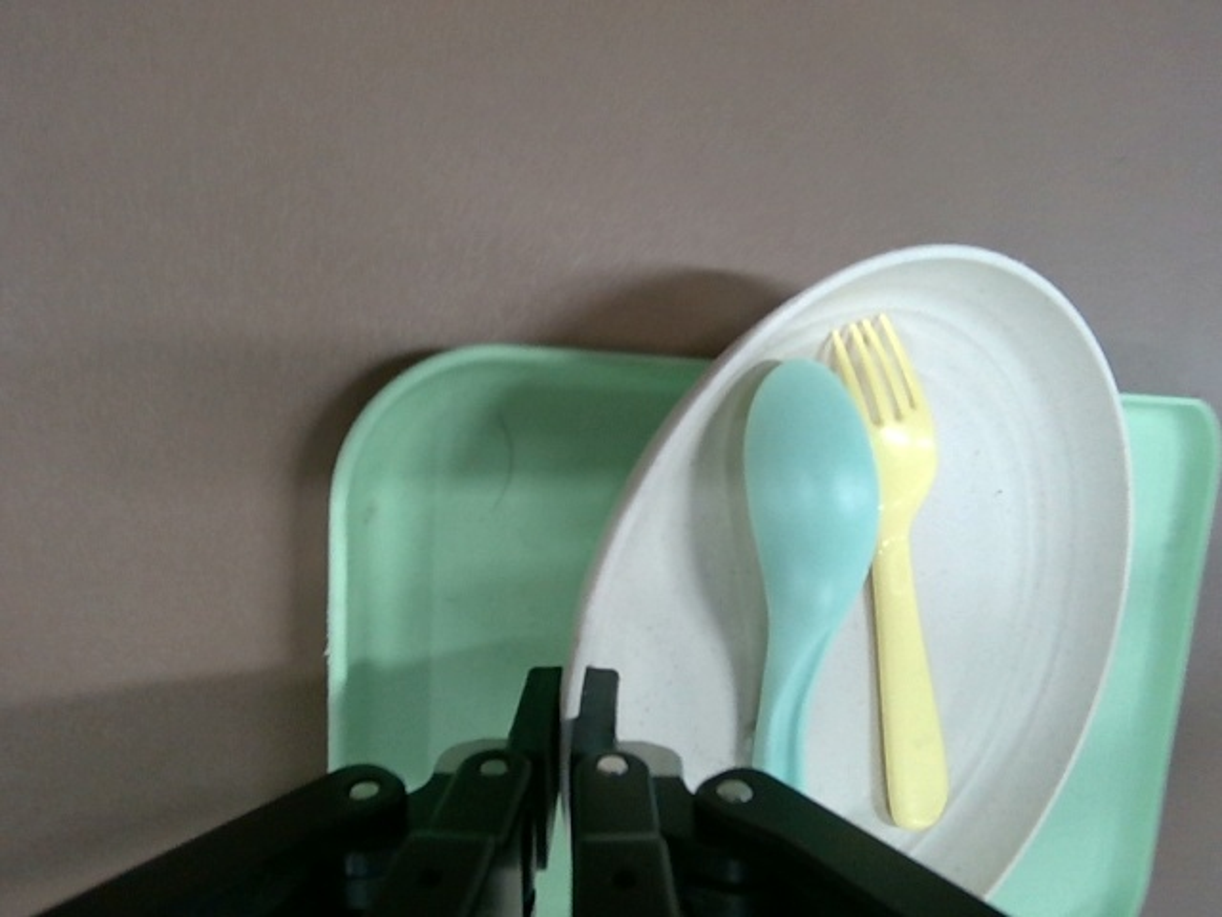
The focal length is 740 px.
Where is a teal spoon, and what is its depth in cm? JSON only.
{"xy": [808, 459], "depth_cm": 18.1}
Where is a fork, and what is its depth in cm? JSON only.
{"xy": [871, 363], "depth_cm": 19.6}
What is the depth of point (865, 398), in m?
0.198
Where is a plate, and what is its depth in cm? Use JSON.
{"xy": [1020, 533], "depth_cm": 23.4}
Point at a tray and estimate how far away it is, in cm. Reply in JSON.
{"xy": [482, 472], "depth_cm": 16.4}
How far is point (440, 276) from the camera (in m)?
0.156
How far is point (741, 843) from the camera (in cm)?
10.2
